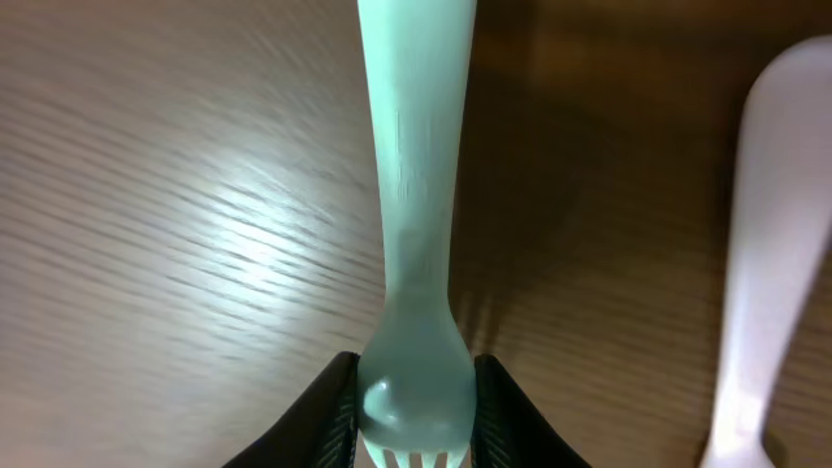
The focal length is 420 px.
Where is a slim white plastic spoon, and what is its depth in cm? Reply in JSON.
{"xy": [781, 221], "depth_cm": 9.9}
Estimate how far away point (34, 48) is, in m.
0.099
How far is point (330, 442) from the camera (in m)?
0.075
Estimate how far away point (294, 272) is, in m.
0.116
